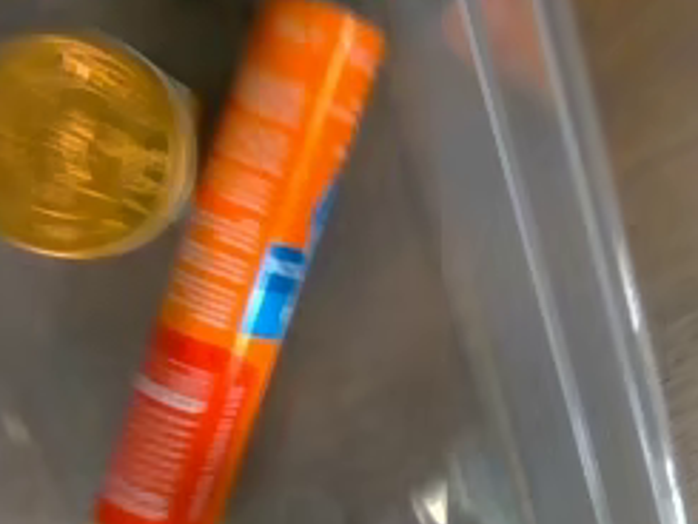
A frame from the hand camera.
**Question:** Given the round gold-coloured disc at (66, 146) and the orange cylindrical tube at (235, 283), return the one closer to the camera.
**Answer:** The round gold-coloured disc.

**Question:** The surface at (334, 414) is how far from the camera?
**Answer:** 0.238 meters.

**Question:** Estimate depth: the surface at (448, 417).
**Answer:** 0.240 meters.

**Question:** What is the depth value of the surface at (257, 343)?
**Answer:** 0.203 meters.

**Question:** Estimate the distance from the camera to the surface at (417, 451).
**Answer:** 0.241 meters.

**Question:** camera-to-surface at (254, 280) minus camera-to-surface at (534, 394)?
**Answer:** -0.042 meters.

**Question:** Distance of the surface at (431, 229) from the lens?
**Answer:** 0.233 meters.

